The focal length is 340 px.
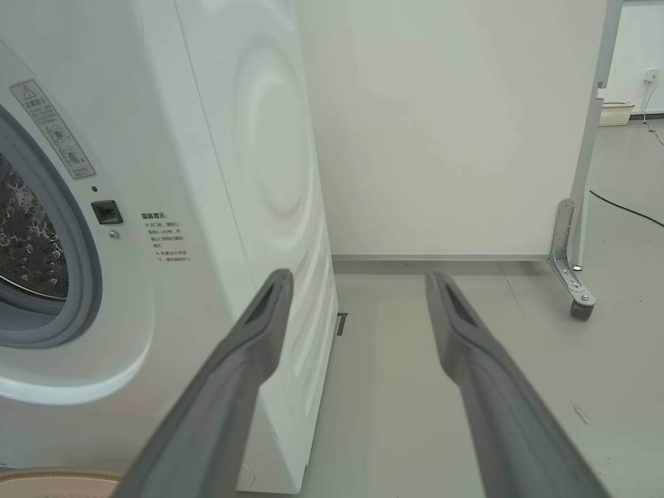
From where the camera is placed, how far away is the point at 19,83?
24.6cm

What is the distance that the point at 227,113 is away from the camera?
0.308 metres

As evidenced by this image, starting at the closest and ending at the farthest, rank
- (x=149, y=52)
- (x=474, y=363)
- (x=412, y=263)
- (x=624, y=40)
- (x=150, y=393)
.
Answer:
(x=474, y=363)
(x=149, y=52)
(x=150, y=393)
(x=412, y=263)
(x=624, y=40)

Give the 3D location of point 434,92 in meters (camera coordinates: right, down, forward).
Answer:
(0.214, -0.326, 0.698)

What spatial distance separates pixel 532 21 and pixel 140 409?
88.4 cm

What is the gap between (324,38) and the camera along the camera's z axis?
680 millimetres

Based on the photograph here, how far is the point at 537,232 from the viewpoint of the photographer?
0.818m

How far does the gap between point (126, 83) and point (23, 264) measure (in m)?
0.459

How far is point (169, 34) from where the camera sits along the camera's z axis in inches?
9.01

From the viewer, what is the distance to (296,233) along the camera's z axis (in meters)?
0.498

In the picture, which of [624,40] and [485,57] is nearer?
[485,57]

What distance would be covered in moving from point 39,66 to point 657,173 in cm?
205.0

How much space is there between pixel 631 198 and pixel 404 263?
99.7cm

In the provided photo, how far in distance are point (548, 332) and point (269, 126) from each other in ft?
2.297

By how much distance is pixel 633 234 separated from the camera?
1020 millimetres

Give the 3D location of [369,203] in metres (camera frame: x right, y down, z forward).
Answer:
(0.093, -0.114, 0.847)

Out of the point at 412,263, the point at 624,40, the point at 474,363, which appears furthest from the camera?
the point at 624,40

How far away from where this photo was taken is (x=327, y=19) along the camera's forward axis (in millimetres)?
664

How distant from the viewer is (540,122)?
0.694 metres

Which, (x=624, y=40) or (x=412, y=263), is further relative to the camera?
(x=624, y=40)

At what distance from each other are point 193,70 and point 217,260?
0.482ft

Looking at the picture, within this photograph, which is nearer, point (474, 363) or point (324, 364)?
point (474, 363)

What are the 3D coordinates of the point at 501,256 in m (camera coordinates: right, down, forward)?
(0.442, 0.019, 0.868)
